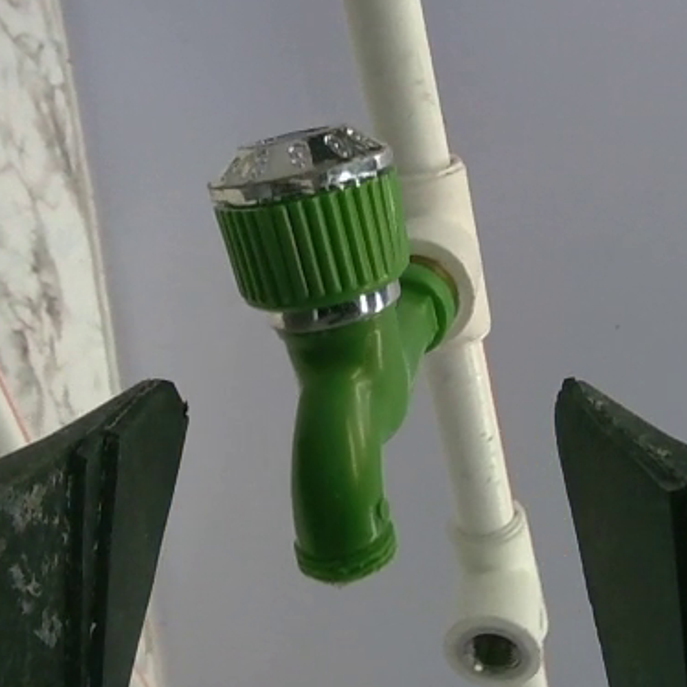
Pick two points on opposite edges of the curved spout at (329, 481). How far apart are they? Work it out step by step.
True size ≈ 5.1 cm
Opposite edges: (306, 575), (369, 318)
Size in the image = √((369 − 306)² + (575 − 318)²) = 265 px
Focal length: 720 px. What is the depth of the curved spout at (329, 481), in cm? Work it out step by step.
Distance = focal length × true size / size in the image = 720 × 5.1 / 265 = 13.9 cm
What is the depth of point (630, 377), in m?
0.643
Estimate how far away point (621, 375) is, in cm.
64.4
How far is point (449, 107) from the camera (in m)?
0.672
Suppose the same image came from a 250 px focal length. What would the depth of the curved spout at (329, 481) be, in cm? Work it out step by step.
Distance = focal length × true size / size in the image = 250 × 5.1 / 265 = 4.8 cm
